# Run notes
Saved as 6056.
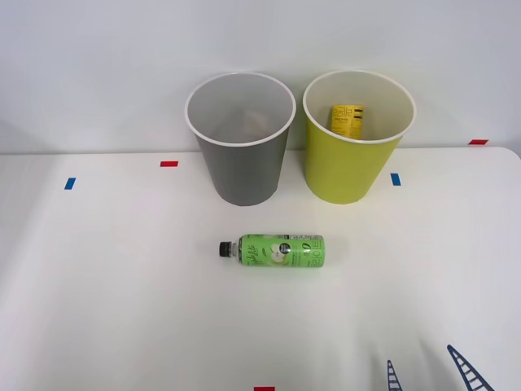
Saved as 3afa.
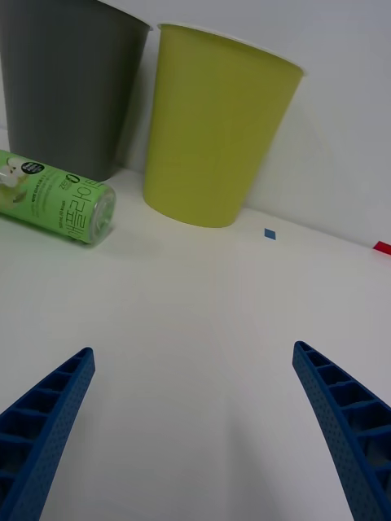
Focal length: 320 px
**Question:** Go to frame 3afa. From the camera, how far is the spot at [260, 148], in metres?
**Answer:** 0.436 m

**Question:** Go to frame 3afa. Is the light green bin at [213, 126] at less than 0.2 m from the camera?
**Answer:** No

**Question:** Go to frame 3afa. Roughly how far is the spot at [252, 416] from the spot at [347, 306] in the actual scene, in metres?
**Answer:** 0.231 m

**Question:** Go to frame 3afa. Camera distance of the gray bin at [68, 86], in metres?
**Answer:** 0.403 m

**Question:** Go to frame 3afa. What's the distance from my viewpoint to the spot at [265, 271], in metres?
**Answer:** 0.405 m

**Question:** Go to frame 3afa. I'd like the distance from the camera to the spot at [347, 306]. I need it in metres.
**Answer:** 0.385 m

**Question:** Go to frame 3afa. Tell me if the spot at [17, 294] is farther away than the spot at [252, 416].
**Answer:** Yes

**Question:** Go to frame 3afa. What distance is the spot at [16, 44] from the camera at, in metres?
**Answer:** 0.380 m

